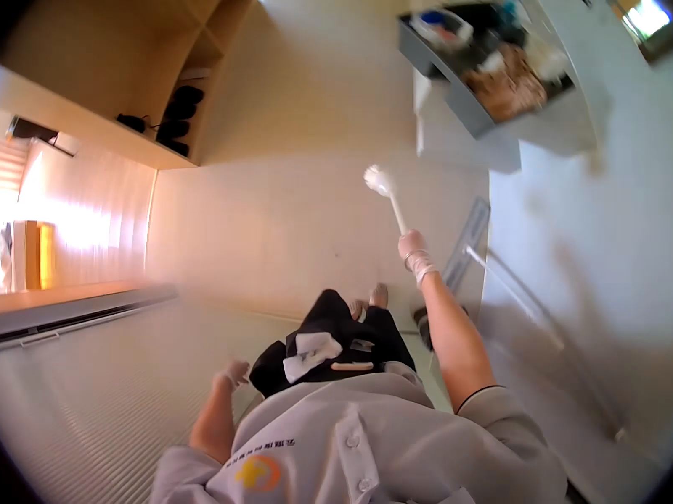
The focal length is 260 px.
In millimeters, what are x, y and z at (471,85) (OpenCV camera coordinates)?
(293, -364, 420)

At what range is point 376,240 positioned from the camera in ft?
4.678

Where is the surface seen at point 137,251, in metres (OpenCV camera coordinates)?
(-1.487, 0.008, 1.506)

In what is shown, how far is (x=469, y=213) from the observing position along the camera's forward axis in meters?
1.320

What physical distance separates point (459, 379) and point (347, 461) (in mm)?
249

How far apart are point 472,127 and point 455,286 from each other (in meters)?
1.052

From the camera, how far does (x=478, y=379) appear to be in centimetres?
31.0

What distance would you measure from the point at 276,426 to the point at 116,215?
7.413 ft

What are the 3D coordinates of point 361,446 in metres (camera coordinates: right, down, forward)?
(0.019, 0.161, 0.168)

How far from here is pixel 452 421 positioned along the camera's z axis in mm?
185

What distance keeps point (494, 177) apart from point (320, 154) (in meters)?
1.033

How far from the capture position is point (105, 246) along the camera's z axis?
1542mm

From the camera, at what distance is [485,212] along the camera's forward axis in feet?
4.345

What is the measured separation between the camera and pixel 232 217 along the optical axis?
4.740 feet

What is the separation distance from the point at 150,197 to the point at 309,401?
1888 mm

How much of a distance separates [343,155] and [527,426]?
4.918ft

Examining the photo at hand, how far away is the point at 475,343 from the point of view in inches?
14.01

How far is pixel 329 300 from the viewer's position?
82.0 centimetres
